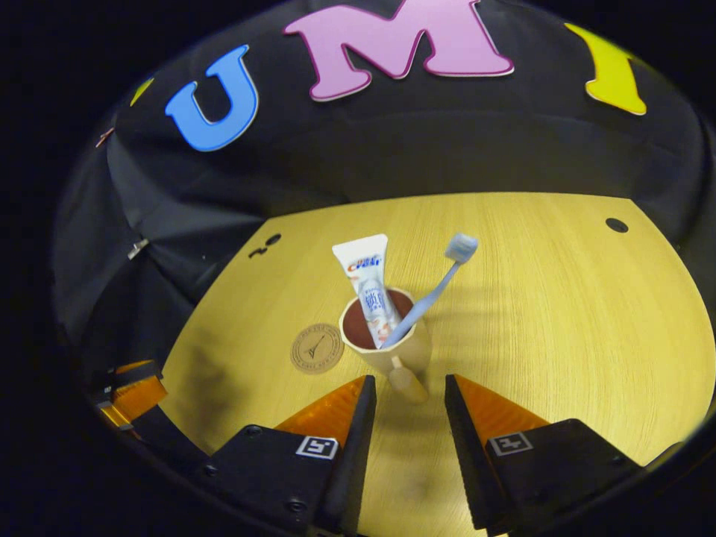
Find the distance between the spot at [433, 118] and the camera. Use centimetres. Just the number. 33.4
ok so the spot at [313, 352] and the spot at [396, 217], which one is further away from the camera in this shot spot at [396, 217]
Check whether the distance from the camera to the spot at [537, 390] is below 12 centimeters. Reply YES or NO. NO.
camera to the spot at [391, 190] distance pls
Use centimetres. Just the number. 51.8
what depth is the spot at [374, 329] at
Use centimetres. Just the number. 20.3
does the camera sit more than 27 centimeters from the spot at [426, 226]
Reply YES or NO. YES.
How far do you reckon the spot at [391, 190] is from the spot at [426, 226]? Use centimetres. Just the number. 14.7
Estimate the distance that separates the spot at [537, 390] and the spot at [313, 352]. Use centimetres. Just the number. 28.9
